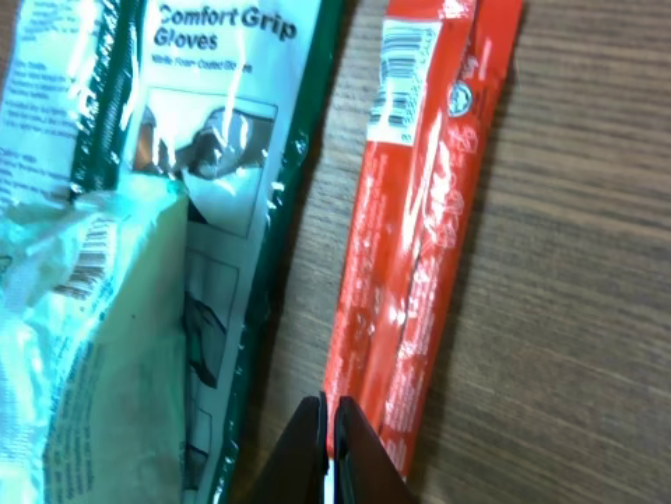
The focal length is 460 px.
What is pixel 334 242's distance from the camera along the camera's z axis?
133 millimetres

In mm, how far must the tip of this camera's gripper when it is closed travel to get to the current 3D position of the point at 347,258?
42

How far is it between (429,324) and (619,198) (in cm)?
5.2

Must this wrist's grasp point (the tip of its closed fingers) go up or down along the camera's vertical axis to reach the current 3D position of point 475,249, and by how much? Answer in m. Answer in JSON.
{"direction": "up", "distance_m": 0.035}

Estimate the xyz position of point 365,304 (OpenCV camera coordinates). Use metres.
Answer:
(0.008, 0.014, 0.117)

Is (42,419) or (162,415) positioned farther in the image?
(162,415)

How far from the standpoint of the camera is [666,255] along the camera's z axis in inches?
3.94

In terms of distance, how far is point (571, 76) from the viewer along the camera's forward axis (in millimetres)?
107

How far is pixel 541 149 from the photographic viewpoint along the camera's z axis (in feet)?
0.360

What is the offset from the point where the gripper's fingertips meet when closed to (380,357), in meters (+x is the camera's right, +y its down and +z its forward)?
(0.013, -0.008, 0.021)

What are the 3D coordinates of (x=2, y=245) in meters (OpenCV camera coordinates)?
(-0.105, -0.002, 0.140)

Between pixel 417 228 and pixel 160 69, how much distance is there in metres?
0.098

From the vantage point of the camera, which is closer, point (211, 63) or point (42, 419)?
point (42, 419)

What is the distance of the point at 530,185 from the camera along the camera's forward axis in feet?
0.364

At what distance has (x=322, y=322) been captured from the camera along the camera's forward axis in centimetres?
13.5

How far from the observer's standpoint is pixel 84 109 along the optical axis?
6.14 inches

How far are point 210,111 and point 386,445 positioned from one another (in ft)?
0.352

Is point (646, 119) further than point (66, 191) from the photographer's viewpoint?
No

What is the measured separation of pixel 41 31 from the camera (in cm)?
16.5

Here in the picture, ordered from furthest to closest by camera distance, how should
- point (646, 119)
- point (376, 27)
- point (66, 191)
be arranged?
1. point (66, 191)
2. point (376, 27)
3. point (646, 119)

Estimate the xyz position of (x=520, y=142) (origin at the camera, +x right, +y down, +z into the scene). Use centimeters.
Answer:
(4.6, -2.7, 11.2)

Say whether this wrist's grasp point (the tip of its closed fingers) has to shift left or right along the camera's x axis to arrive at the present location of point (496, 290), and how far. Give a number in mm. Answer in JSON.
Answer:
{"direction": "right", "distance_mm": 42}

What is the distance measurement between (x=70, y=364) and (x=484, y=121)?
0.116 meters

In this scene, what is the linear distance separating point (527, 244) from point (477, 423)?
1.87 inches

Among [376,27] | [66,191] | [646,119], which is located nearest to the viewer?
[646,119]

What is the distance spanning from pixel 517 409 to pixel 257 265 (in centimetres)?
7.9

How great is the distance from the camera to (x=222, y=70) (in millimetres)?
135
